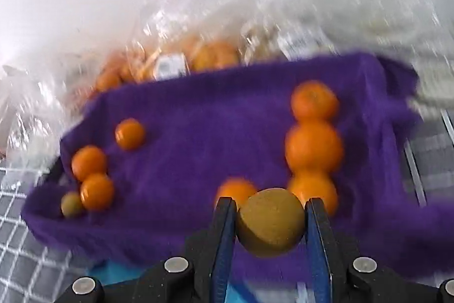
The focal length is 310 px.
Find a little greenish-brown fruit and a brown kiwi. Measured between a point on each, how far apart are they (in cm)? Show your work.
Little greenish-brown fruit: pixel (70, 204), depth: about 23.9 cm
Brown kiwi: pixel (270, 228), depth: about 10.5 cm
Offset in the image plane: about 19.2 cm
Depth offset = 23.9 - 10.5 = 13.4 cm
Distance = sqrt(offset in the image plane^2 + depth offset^2) = sqrt(19.2^2 + 13.4^2) = 23.4 cm
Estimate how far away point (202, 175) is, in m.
0.26
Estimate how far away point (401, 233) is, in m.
0.14
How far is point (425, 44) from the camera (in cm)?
32.2
